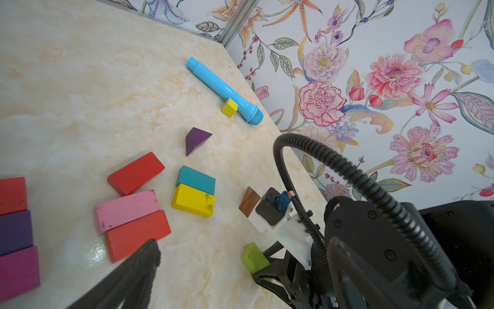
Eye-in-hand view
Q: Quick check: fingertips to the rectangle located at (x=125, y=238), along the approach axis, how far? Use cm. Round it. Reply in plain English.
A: It's 6 centimetres.
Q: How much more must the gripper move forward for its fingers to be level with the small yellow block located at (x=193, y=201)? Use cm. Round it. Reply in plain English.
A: 13 centimetres along the approach axis.
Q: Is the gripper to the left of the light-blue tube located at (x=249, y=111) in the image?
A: yep
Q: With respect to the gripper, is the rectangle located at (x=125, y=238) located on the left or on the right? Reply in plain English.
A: Left for the rectangle located at (x=125, y=238).
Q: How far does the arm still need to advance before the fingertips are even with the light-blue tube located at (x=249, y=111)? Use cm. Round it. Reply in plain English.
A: 40 centimetres more.
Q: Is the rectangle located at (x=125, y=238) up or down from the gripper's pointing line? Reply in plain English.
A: Go down.
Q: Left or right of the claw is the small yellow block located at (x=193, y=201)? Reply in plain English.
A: That's left.
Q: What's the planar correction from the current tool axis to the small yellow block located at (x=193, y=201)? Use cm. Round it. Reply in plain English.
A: It's 8 centimetres left and 9 centimetres down.
